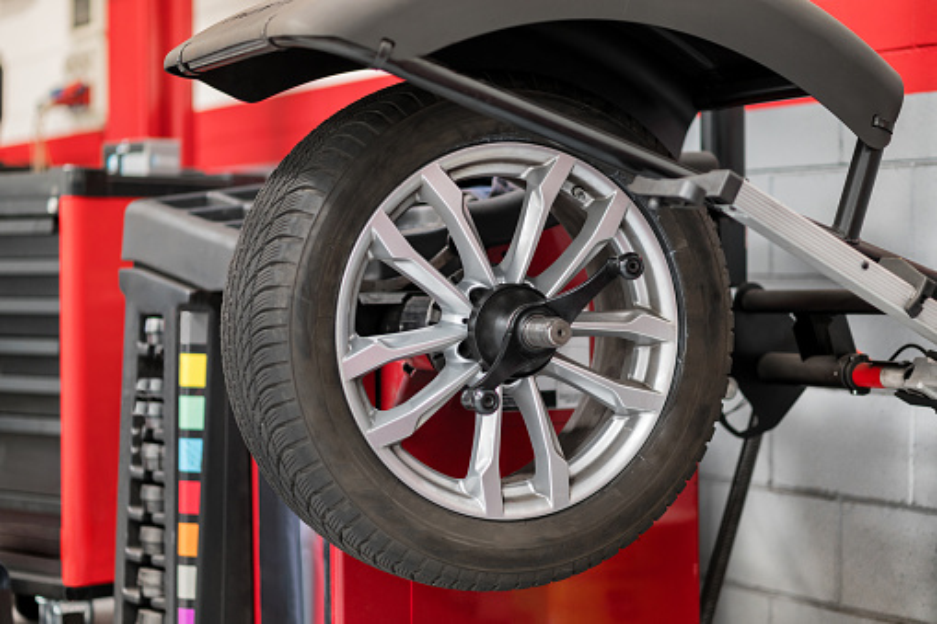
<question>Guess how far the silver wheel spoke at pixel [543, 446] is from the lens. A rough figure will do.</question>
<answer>2.1 m</answer>
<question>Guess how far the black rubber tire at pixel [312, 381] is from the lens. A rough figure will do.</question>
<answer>1.9 m</answer>
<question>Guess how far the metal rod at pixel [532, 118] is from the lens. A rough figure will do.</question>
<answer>1.9 m</answer>
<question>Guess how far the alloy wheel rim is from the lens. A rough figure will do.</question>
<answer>2.1 m</answer>
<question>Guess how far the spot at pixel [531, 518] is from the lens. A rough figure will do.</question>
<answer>2.0 m</answer>
